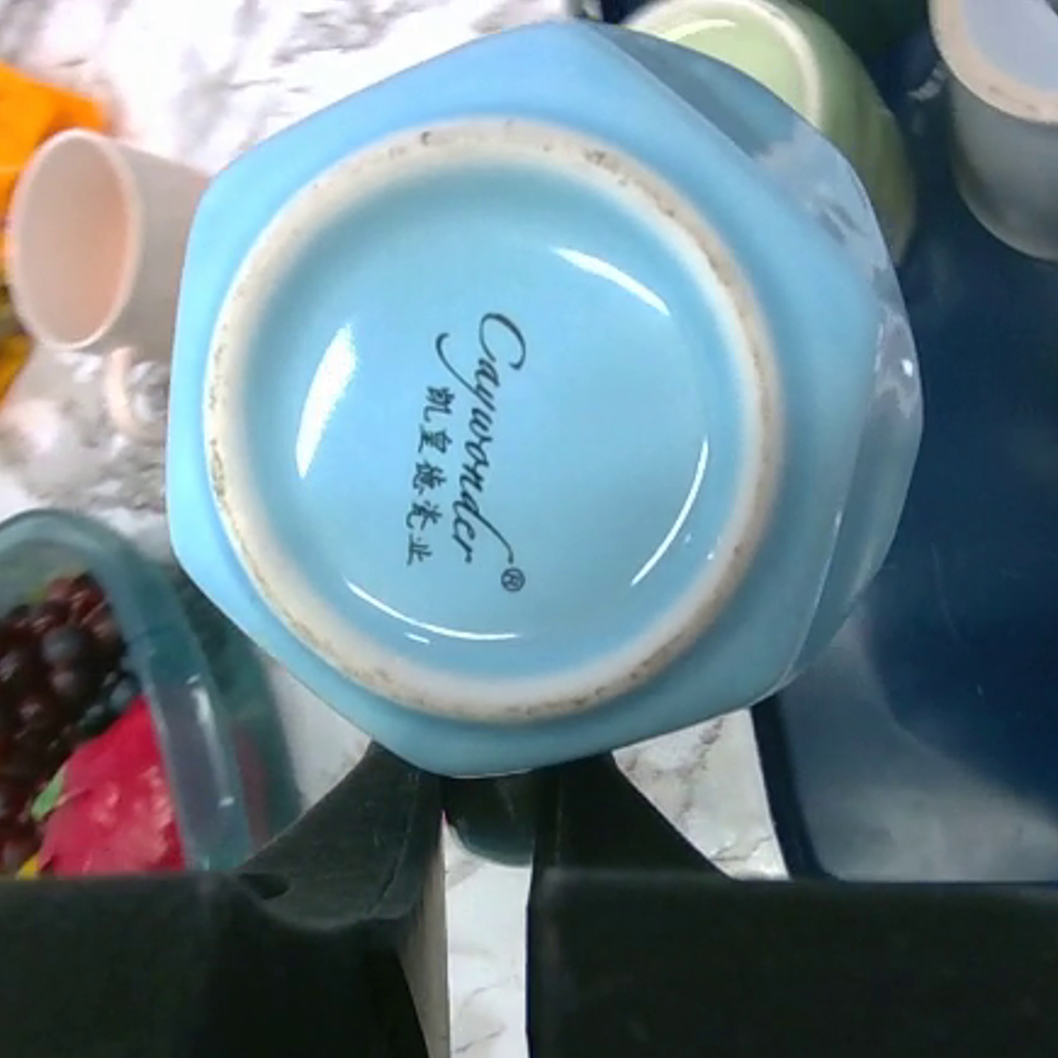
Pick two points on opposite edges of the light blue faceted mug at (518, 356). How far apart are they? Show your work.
True size ≈ 5.6 cm
Edges: (435, 59), (627, 742)
Size in pixels = √((627 − 435)² + (742 − 59)²) = 709 px
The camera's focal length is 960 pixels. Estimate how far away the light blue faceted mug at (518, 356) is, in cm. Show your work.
Depth = focal length × true size / size in pixels = 960 × 5.6 / 709 = 7.6 cm
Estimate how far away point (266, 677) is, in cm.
47.2
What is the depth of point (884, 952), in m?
0.03
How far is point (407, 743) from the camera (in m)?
0.08
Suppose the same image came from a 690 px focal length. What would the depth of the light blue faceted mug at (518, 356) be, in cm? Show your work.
Depth = focal length × true size / size in pixels = 690 × 5.6 / 709 = 5.4 cm
